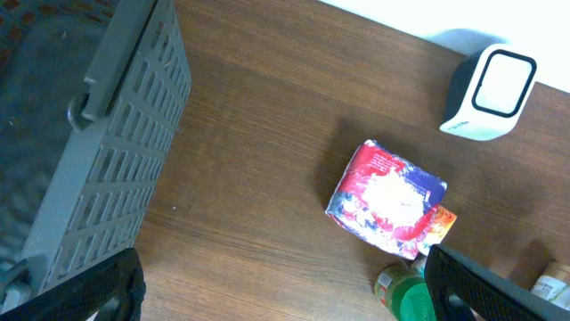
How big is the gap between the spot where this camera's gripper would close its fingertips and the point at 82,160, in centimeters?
16.6

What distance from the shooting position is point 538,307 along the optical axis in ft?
0.20

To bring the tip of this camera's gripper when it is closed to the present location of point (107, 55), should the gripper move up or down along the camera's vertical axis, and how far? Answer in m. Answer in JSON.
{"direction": "up", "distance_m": 0.100}

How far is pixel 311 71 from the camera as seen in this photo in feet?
1.51

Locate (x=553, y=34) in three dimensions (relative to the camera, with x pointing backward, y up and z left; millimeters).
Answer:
(-406, 180, -378)

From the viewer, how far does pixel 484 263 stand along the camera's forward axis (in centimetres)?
45.7

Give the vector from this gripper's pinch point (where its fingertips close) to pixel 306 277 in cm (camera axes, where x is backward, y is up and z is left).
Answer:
(-33.6, -14.0, -3.1)

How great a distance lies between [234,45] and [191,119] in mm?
135

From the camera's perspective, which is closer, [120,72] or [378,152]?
[120,72]

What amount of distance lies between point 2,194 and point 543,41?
0.78 meters

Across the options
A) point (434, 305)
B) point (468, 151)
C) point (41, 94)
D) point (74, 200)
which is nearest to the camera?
point (434, 305)

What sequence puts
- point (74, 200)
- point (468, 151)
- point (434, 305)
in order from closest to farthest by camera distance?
point (434, 305) < point (74, 200) < point (468, 151)

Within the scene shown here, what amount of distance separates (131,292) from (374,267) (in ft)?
1.36

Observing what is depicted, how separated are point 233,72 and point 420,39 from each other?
0.32 m

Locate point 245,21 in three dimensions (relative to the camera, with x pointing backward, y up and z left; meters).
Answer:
(-0.459, 0.222, 0.066)

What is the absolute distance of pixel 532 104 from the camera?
489 mm

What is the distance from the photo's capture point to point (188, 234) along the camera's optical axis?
1.383ft

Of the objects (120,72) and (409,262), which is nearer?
(120,72)

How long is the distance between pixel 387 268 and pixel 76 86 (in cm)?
51.9

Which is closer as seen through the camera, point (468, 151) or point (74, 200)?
point (74, 200)

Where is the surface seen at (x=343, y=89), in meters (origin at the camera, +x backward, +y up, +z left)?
(-0.463, 0.115, -0.090)

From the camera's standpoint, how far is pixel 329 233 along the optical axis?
0.44 metres

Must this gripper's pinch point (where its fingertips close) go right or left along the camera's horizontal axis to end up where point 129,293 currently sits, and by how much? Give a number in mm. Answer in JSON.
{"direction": "left", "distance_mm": 49}

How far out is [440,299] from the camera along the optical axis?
85 millimetres

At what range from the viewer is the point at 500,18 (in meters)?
0.40

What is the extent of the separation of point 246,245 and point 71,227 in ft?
0.86

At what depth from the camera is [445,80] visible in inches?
18.89
